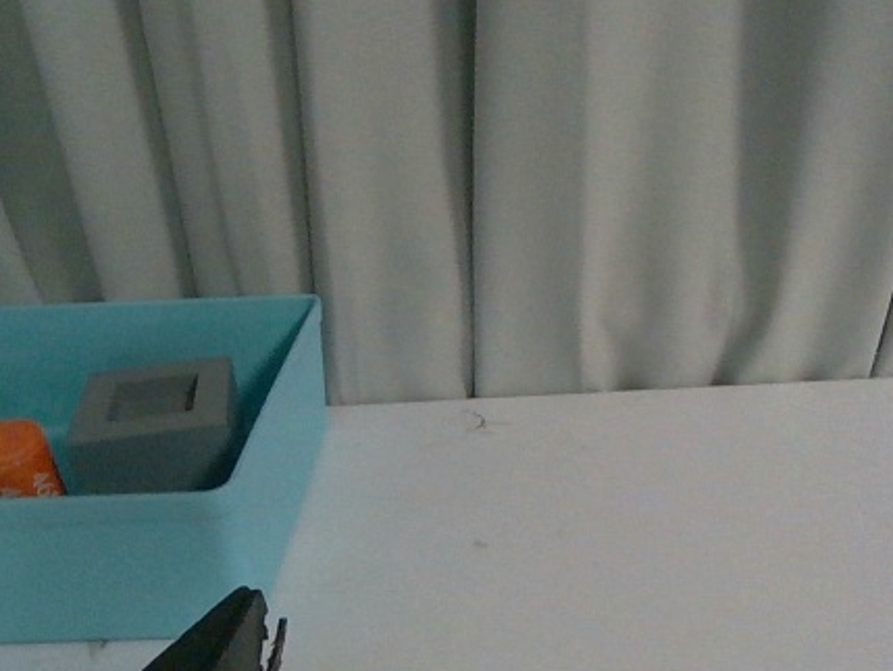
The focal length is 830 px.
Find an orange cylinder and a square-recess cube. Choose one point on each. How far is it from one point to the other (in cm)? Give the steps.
Orange cylinder: pixel (3, 459), depth ≈ 46.3 cm
Square-recess cube: pixel (155, 428), depth ≈ 48.1 cm
Gap across the image ≈ 8.1 cm
Depth gap = 48.1 - 46.3 = 1.8 cm
Straight-line distance = sqrt(gap across the image^2 + depth gap^2) = sqrt(8.1^2 + 1.8^2) = 8.3 cm
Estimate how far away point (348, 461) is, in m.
0.605
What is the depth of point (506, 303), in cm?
62.1
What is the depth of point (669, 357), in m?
0.668
